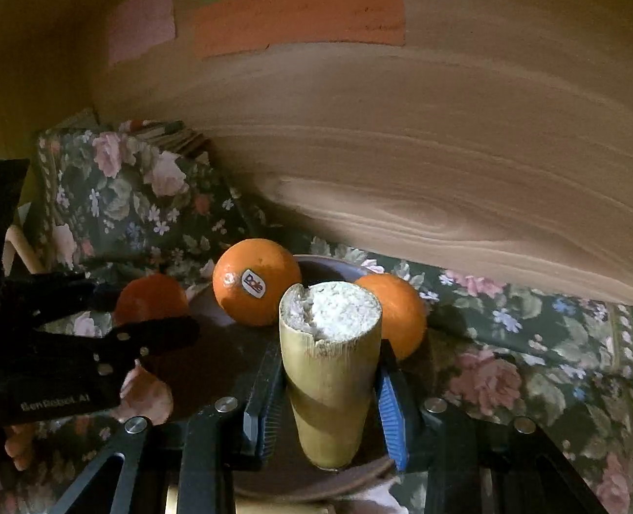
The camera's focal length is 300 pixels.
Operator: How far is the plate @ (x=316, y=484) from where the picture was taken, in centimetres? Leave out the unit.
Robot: 13.0
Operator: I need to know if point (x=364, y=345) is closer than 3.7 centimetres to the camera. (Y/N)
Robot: N
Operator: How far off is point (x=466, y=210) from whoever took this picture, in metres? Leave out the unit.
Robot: 0.240
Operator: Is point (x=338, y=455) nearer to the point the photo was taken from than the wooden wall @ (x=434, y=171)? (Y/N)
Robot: Y
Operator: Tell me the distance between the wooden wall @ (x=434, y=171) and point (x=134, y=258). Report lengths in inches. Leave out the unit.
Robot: 11.7
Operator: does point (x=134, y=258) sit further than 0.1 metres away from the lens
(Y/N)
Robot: Y
